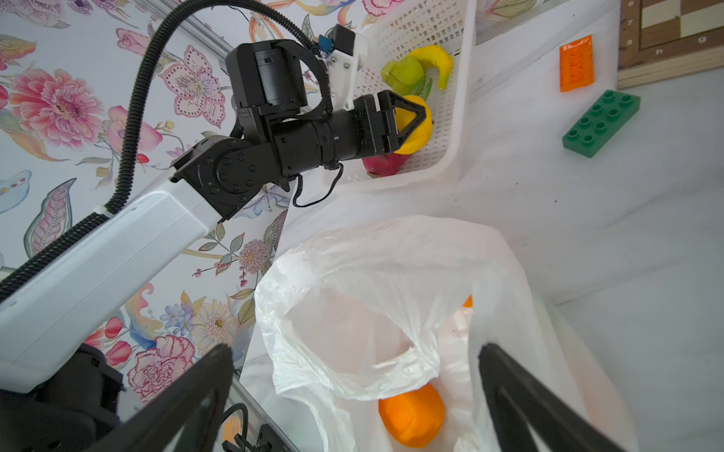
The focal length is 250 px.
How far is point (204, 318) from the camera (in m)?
0.64
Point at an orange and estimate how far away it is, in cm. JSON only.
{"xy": [413, 411], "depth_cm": 27.4}
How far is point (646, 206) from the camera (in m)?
0.25
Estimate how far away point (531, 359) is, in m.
0.13
